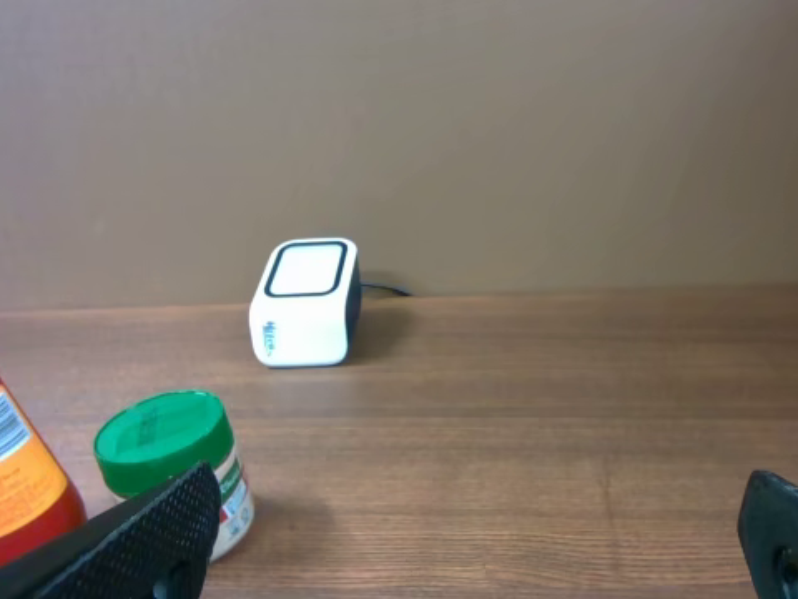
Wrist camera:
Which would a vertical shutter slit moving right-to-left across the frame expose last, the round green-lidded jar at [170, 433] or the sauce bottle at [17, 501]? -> the sauce bottle
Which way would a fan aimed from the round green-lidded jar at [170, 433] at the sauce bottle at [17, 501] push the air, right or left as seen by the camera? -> left
